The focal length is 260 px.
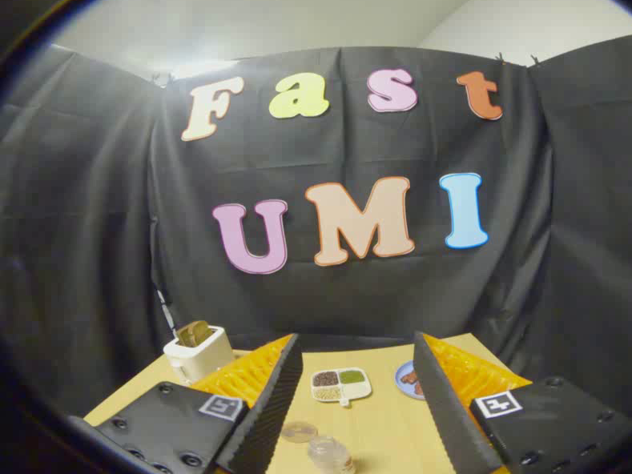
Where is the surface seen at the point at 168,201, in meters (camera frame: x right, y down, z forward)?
(-0.648, -0.170, 1.004)

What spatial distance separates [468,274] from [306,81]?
104.1 cm

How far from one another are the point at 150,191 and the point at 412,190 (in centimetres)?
111.5

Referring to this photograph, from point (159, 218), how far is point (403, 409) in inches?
46.74

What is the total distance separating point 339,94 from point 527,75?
872 millimetres

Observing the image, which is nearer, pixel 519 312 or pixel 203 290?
pixel 519 312

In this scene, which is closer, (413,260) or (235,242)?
(413,260)

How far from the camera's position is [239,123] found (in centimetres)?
93.2

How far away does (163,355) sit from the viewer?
768mm

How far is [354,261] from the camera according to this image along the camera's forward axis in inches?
34.90

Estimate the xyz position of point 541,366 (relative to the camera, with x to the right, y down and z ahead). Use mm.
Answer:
(888, 636, 643)

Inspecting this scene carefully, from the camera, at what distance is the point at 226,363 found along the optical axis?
68.4 centimetres

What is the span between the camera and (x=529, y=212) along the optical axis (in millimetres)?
736

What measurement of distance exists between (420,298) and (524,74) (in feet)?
4.030

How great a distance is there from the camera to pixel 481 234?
78.8cm

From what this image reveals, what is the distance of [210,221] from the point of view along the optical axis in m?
0.983

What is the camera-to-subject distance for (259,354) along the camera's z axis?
12.3cm

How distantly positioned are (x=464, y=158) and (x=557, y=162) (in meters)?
0.413

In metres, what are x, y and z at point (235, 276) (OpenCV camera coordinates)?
(-0.316, 0.174, 0.982)

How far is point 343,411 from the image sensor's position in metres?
0.485
